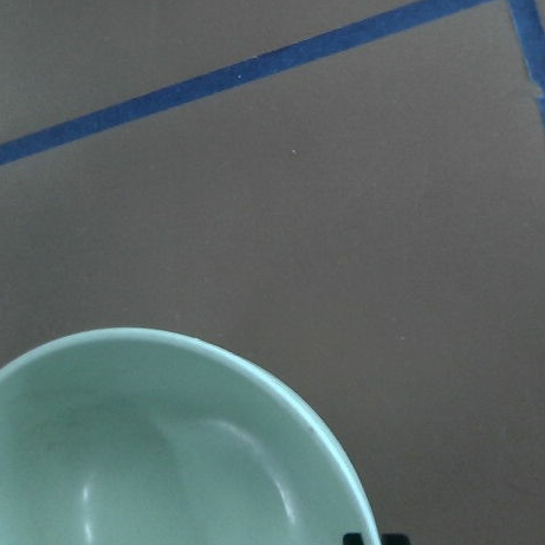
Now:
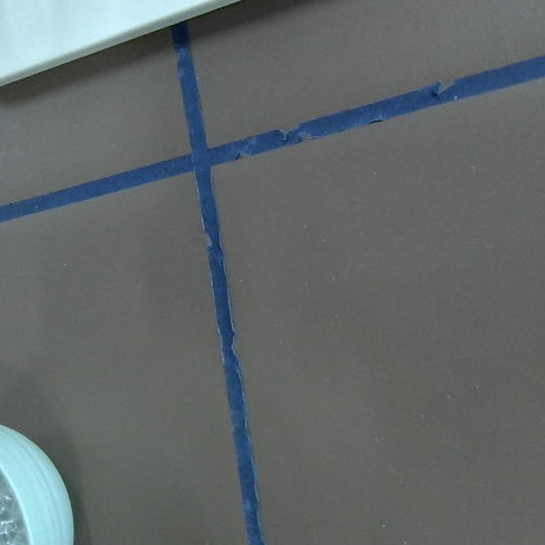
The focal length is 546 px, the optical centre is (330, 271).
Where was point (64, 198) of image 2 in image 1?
[286, 59]
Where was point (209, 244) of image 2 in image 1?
[542, 95]
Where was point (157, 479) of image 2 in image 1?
[481, 456]
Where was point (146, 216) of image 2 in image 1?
[428, 69]
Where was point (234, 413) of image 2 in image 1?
out of view
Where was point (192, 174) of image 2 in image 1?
[502, 1]
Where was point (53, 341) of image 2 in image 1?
[280, 265]
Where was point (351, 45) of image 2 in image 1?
out of view
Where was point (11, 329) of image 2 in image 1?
[204, 256]
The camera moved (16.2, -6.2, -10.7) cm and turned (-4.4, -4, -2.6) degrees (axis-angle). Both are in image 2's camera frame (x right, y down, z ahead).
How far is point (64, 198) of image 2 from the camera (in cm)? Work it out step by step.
Same point in image 1: (286, 59)
Lens distortion: small
Corrected for the turn = (286, 59) rotated by (4.4, 4, 2.6) degrees = (334, 9)
Disparity in x = 334 - 64 = 270 px
Pixels from centre = 334 - 330 = 4 px
Depth = (focal length * move right - pixels from centre * move ahead) / disparity = (546 * 16.2 - 4 * (-10.7)) / 270 = (8845.2 - (-42.8)) / 270 = 8888 / 270 = 32.9 cm
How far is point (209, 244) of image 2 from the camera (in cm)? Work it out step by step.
Same point in image 1: (542, 95)
Lens distortion: small
Corrected for the turn = (542, 95) rotated by (4.4, 4, 2.6) degrees = (603, 52)
Disparity in x = 603 - 209 = 394 px
Pixels from centre = 603 - 330 = 273 px
Depth = (focal length * move right - pixels from centre * move ahead) / disparity = (546 * 16.2 - 273 * (-10.7)) / 394 = (8845.2 - (-2921.1)) / 394 = 11766.3 / 394 = 29.9 cm
